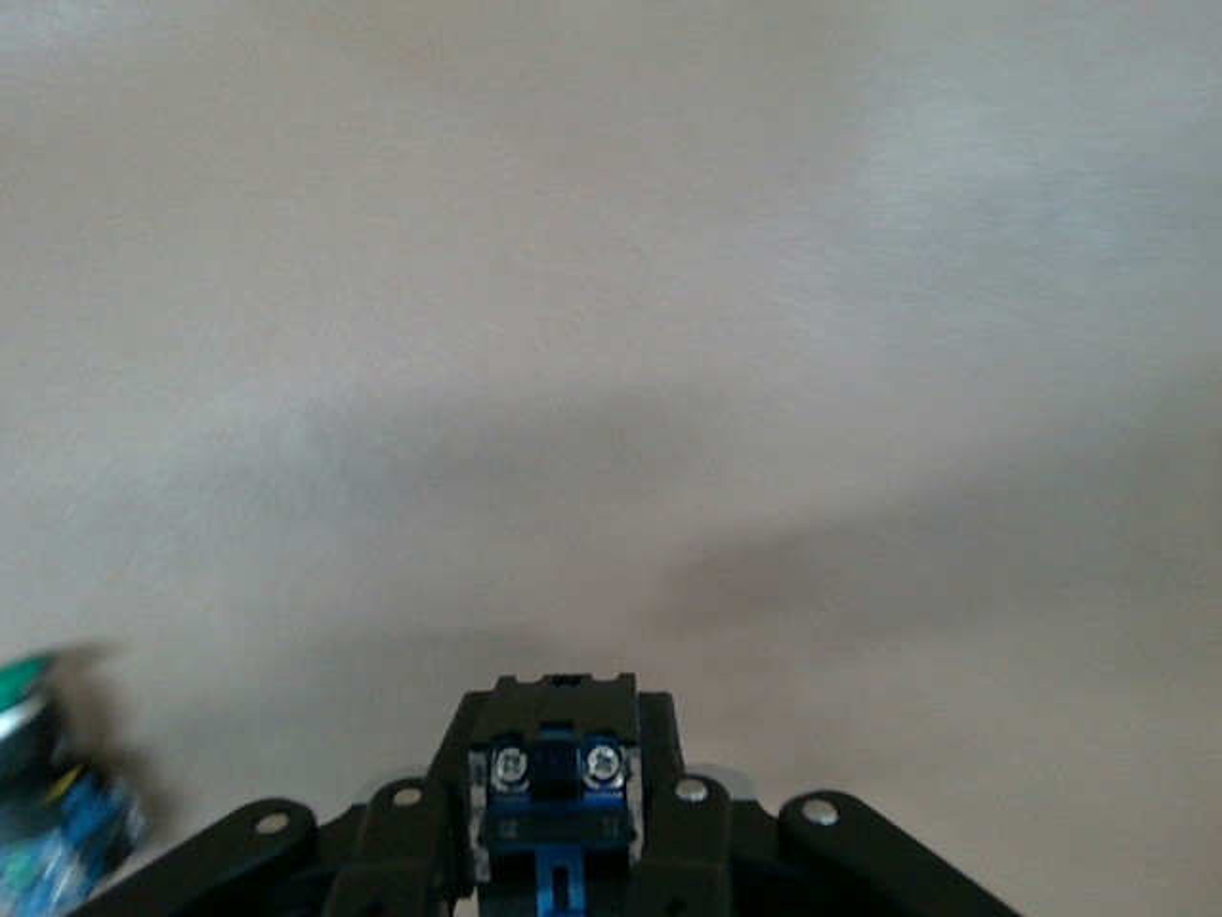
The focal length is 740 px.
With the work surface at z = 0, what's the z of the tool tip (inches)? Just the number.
2.4
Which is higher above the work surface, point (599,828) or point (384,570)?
point (599,828)
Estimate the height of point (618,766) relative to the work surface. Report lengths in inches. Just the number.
4.1
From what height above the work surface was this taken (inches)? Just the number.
8.4
